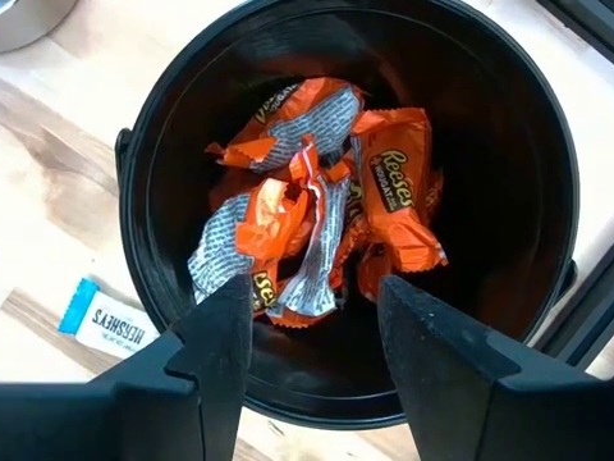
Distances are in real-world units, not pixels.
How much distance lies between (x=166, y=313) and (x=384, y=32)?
125 millimetres

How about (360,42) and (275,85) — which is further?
(275,85)

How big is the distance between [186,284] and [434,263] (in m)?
0.104

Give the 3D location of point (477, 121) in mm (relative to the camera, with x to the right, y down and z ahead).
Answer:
(68, -44, 169)

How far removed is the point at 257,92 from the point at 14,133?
15.3 centimetres

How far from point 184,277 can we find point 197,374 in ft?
0.336

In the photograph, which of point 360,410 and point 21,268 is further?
point 21,268

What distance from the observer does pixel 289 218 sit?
0.511 feet

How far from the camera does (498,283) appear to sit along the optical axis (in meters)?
0.163

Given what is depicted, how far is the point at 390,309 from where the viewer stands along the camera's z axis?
0.096m

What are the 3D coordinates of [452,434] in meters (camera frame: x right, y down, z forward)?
(0.025, 0.035, 0.072)

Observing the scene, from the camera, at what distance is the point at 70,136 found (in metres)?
0.234

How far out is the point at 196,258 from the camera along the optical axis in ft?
0.524

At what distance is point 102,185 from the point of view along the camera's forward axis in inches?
9.38

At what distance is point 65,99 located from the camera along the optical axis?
0.761 ft

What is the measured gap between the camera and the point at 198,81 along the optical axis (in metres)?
0.137

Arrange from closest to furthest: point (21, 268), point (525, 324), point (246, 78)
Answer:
point (525, 324), point (246, 78), point (21, 268)

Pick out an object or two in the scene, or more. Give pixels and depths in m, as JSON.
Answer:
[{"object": "black basket", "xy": [545, 192], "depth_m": 0.147}]
